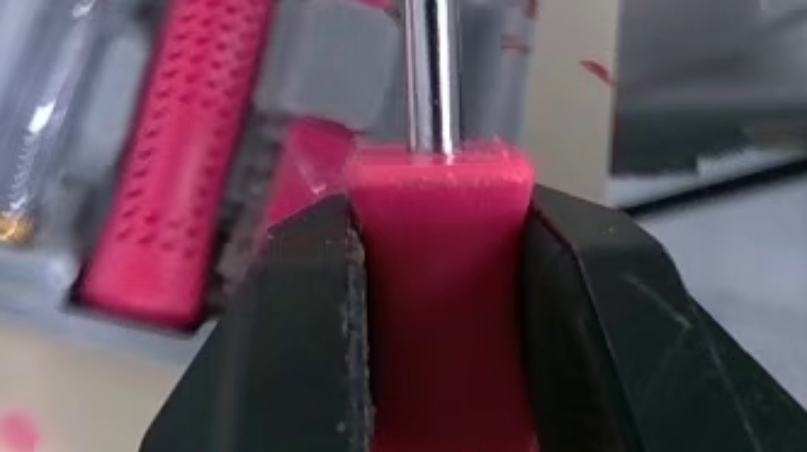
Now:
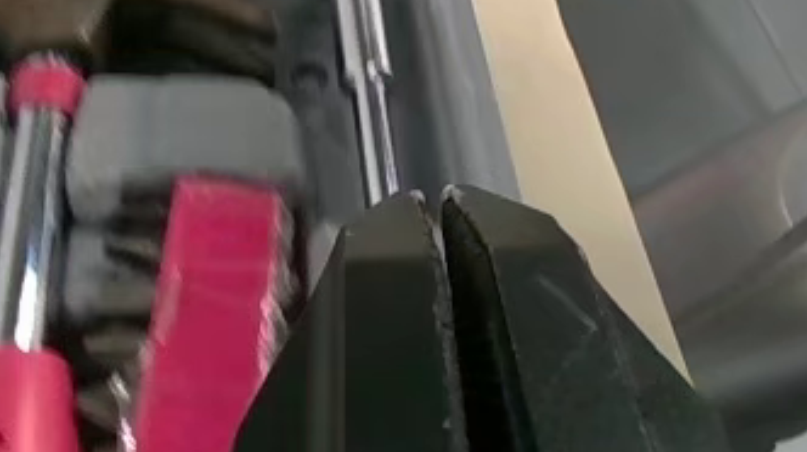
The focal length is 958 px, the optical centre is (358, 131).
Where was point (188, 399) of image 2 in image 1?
out of view
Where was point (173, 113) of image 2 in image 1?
out of view
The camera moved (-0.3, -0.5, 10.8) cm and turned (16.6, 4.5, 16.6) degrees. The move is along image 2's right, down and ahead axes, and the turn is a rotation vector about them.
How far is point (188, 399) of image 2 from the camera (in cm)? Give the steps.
Same point in image 1: out of view, so can't triangulate
Estimated depth: about 11.9 cm
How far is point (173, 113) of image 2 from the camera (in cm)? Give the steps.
Same point in image 1: out of view, so can't triangulate
Estimated depth: about 15.0 cm
